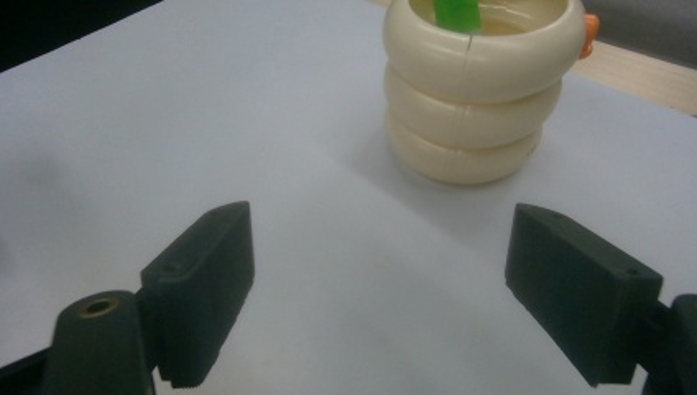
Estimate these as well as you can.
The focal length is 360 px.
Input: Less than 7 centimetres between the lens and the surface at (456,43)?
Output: Nope
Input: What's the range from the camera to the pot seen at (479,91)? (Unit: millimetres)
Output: The camera is 170 millimetres from the pot seen at (479,91).
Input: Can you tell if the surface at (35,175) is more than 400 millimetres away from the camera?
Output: Nope
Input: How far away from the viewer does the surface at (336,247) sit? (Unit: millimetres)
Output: About 221 millimetres from the camera.
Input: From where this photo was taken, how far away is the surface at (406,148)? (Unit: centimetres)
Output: The depth is 22.8 centimetres.
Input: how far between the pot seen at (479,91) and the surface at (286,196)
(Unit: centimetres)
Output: roughly 13.9 centimetres
